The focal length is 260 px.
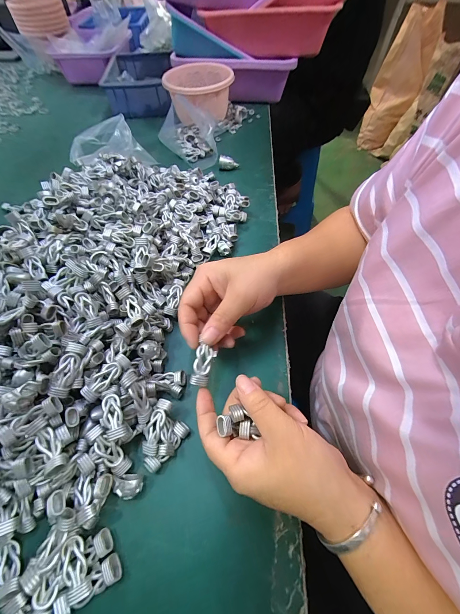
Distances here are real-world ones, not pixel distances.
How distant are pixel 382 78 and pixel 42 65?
5.666 ft

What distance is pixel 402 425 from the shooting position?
0.18 meters

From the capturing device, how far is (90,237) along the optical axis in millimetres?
332

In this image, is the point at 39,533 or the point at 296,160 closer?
the point at 39,533

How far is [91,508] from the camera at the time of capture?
196 millimetres

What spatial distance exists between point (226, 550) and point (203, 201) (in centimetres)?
40.2

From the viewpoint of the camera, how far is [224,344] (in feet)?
0.82

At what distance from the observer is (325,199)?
1.74 meters

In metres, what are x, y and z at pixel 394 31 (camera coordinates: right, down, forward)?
(0.937, -1.566, 1.484)

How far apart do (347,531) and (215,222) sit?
361mm

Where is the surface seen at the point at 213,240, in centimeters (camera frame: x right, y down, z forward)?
(-2.4, -9.4, 36.9)

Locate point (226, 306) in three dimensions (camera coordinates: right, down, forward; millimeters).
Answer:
(-3, -1, 235)

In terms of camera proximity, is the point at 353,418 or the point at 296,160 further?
the point at 296,160

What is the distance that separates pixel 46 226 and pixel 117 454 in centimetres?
26.6

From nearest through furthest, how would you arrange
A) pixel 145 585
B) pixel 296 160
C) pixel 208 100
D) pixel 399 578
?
pixel 399 578
pixel 145 585
pixel 208 100
pixel 296 160

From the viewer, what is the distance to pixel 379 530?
161mm

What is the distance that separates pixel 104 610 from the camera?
0.18 m

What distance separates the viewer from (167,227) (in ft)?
1.15

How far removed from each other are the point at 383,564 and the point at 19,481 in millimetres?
255

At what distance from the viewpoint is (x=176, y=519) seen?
210 mm

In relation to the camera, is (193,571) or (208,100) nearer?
(193,571)

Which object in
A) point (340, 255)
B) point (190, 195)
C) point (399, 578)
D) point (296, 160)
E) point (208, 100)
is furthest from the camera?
point (296, 160)

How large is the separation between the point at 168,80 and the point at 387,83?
65.74 inches
